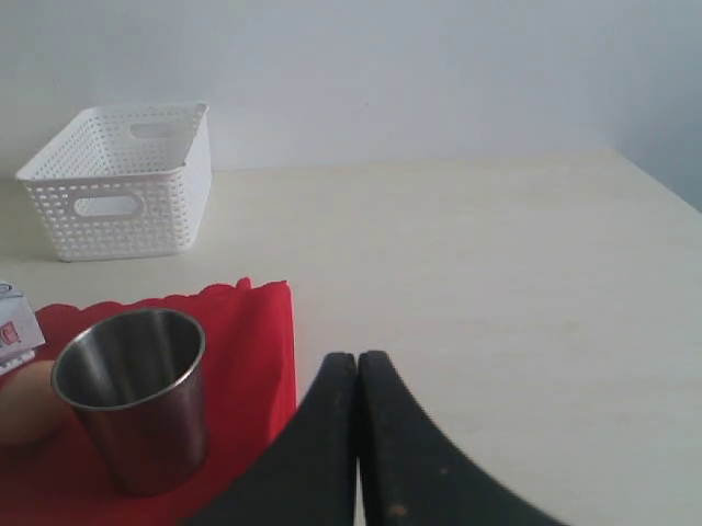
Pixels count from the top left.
Q1. how far is point x=550, y=228 from point x=304, y=322 in real life
Use centimeters. A rough figure will do.
A1. 28

Q2. For point x=304, y=322 and point x=196, y=419, which is farther from the camera?
A2. point x=304, y=322

Q3. Camera distance of point x=235, y=495 in centimeters? A rough figure will do.
A3. 7

Q4. In the actual world, point x=364, y=87 is how far from point x=305, y=406 in centimeters? A rough figure will do.
A4. 60

Q5. In three-dimensional space, how far apart are point x=388, y=22 and point x=235, y=495 in centimeters? A rough figure will do.
A5. 62

Q6. Range to point x=550, y=228 in centimeters? A rough figure will do.
A6. 56

